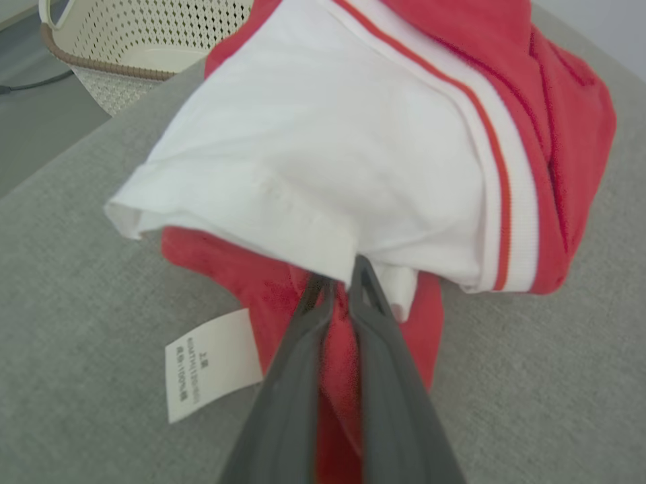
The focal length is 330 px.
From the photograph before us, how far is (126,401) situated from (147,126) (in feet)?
0.33

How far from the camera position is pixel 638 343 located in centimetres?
10.3

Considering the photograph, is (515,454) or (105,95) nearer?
(515,454)

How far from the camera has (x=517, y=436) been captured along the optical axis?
0.09m

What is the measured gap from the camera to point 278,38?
0.346 feet

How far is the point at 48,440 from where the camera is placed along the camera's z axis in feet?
0.28

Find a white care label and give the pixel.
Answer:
[212,364]

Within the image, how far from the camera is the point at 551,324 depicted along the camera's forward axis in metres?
0.10

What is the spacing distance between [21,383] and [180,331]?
0.154 feet

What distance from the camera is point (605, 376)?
97 millimetres

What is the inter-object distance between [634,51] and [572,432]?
0.42 m

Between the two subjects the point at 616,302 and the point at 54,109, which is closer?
the point at 616,302

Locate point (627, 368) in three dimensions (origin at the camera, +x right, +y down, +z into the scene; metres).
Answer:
(0.103, 0.043, 0.099)

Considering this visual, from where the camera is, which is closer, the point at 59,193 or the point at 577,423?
the point at 577,423

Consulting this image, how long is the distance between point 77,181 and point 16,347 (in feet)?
0.19

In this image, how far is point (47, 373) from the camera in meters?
0.09

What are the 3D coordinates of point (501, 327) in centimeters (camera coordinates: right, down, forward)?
(5.8, 2.8, 10.1)

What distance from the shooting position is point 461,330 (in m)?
0.10
